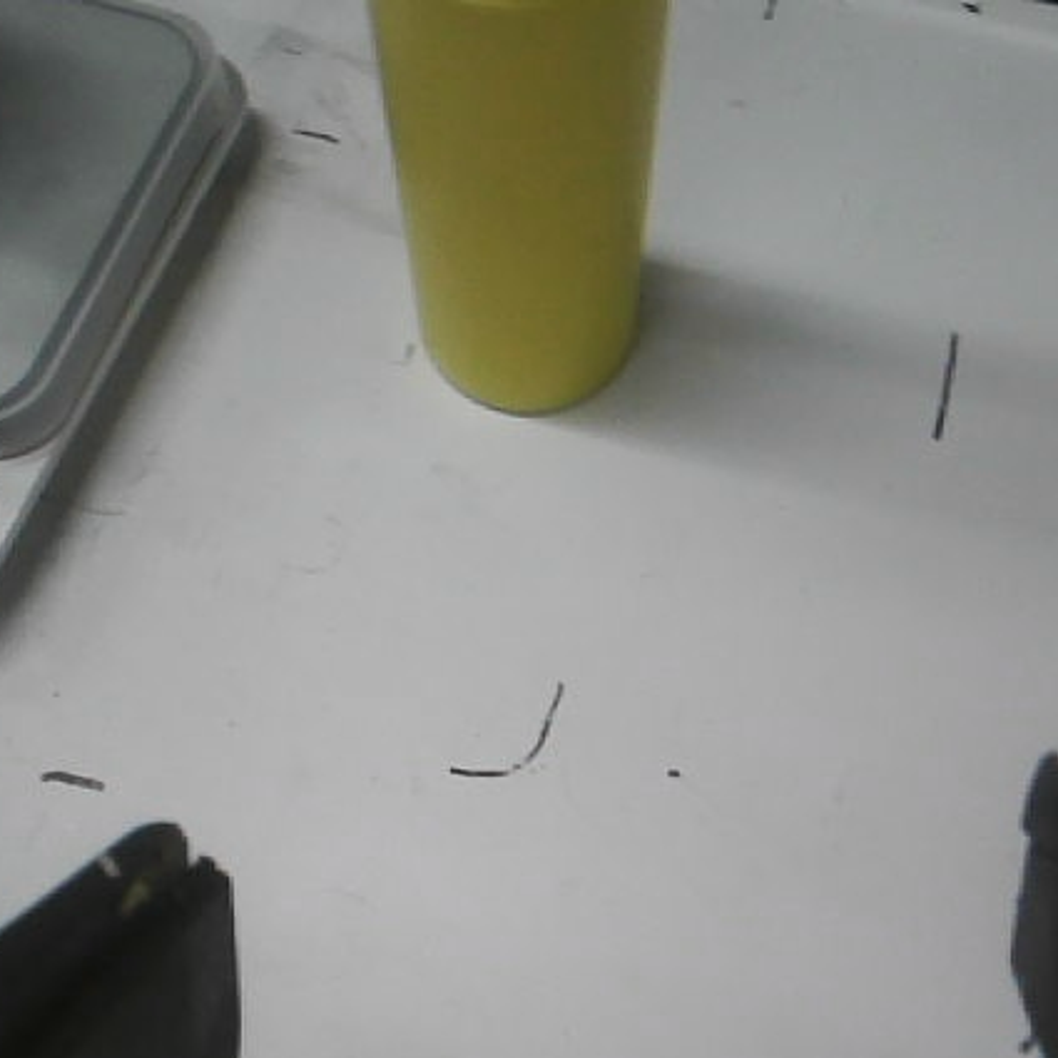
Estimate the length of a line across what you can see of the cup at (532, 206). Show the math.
Actual size ≈ 5.8 cm
Edge pixels: (402, 206), (646, 206)
Apparent size = 646 − 402 = 244 px
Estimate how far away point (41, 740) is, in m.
0.305
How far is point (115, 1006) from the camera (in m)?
0.093
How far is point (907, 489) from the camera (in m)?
0.347
